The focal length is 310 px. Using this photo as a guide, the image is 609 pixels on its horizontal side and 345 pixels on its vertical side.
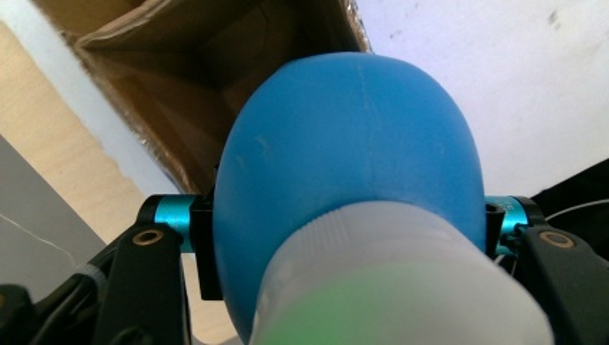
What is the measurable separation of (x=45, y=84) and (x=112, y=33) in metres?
0.24

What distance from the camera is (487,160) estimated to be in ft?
1.04

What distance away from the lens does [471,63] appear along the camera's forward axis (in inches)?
11.24

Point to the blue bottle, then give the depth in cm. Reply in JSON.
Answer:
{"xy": [345, 166], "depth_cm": 8.2}

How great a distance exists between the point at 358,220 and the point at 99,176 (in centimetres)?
32.2

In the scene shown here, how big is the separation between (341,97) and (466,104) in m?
0.26

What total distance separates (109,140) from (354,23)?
0.904 feet

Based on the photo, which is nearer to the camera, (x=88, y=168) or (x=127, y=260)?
(x=127, y=260)

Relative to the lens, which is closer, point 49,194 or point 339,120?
point 339,120

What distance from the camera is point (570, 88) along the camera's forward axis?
0.30 metres

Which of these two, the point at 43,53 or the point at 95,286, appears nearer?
the point at 95,286

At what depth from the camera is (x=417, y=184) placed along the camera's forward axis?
0.08 meters

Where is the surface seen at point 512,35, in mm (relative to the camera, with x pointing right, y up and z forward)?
(187, 124, 279)

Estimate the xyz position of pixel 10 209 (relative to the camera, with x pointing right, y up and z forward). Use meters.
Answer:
(-0.958, -0.119, 1.009)

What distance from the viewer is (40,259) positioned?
3.521ft

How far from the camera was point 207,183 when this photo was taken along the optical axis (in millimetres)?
157

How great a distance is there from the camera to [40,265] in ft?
3.54

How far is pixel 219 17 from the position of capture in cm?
21.2
